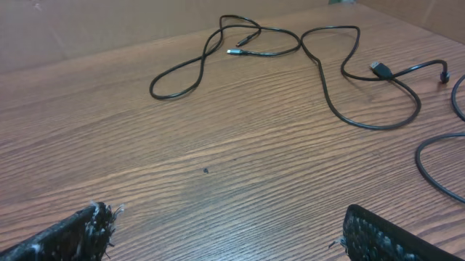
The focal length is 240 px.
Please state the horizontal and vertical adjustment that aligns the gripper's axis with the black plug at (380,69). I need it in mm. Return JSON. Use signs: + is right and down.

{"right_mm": 238, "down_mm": -3}

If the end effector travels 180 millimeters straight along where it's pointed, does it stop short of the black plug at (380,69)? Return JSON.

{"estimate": true}

